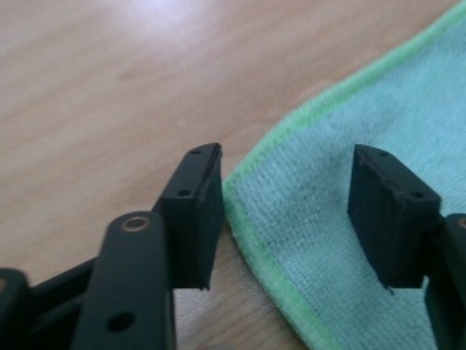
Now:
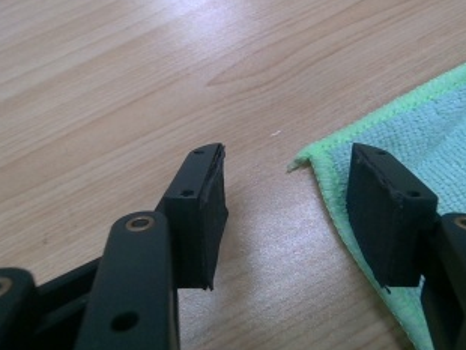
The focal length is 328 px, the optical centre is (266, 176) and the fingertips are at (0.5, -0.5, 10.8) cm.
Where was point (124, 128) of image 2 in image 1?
[34, 124]
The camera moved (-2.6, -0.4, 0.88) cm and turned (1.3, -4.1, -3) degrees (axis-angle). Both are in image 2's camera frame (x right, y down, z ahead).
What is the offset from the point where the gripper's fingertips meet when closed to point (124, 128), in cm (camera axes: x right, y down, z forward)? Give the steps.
Match in image 1: (34, 124)
Lens distortion: small
With the camera's turn undone = (34, 124) rotated by (-1.3, 4.1, 3) degrees = (71, 123)
Disparity in x = 71 - 124 = -53 px
Pixels from centre = 71 - 266 = -195 px
Depth = (focal length * move right - pixels from centre * move ahead) / disparity = (328 * (-2.6) - (-195) * 0.88) / (-53) = (-852.8 - (-171.6)) / (-53) = -681.2 / (-53) = 12.9 cm
Right of the camera = (x - centre x) * depth / focal length = (124 - 266) * 12.9 / 328 = -5.6 cm
Down from the camera = (y - centre y) * depth / focal length = (128 - 176) * 12.9 / 328 = -1.9 cm
Offset = (right, down, depth) - fingertips = (-5.6, -1.9, 12.9) - (0.5, -0.5, 10.8) = (-6.1, -1.4, 2.1) cm
Between the fingers? no
